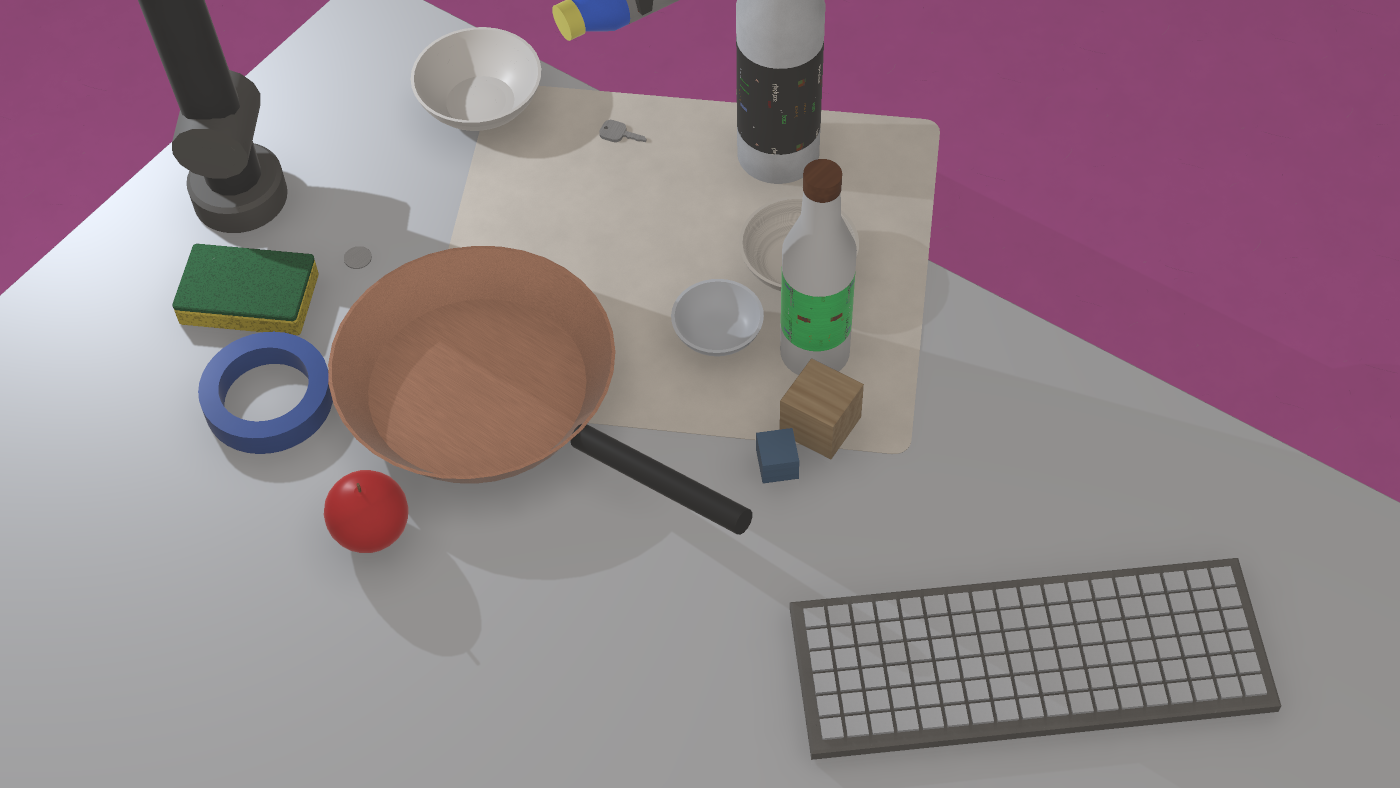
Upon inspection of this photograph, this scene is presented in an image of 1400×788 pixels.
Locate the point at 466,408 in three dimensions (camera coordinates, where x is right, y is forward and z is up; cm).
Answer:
(-19.7, 170.8, -1.2)

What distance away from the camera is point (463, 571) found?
1.623 metres

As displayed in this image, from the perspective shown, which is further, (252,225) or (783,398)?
(252,225)

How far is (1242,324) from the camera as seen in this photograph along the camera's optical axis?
8.703 feet

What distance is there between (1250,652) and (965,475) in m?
0.268

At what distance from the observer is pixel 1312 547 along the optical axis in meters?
1.619

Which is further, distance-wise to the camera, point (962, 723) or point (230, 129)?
point (230, 129)

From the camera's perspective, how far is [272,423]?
168.0 centimetres

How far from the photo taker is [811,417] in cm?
164.2

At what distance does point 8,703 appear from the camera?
1564 mm

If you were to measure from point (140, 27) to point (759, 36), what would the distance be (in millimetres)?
1597

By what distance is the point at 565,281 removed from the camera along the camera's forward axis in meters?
1.739

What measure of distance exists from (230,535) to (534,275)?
34.1 centimetres

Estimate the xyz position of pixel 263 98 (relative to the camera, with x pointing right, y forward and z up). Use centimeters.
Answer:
(-41.5, 192.2, 28.1)

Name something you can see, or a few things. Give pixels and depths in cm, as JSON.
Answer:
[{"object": "keyboard", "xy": [1030, 658], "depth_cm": 154.9}, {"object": "pan", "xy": [489, 374], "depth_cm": 172.7}]

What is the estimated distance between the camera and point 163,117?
114.29 inches

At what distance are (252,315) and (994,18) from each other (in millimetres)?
1563

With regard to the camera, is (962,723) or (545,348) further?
(545,348)
